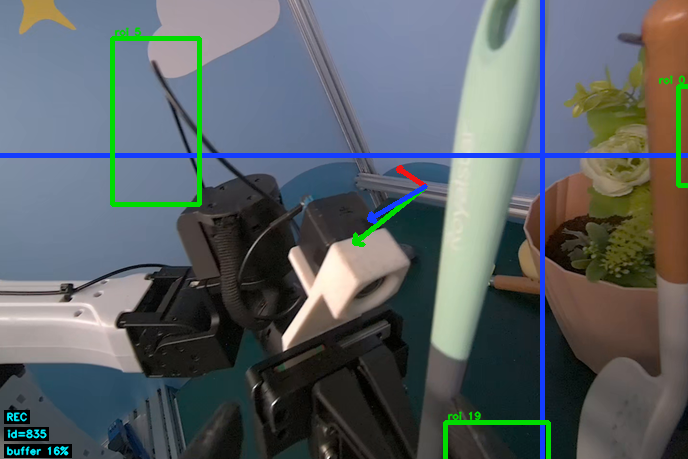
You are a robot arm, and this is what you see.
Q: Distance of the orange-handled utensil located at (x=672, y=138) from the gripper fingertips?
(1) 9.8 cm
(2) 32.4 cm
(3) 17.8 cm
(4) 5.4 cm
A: 3
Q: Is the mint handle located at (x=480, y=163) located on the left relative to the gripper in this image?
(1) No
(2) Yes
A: 1
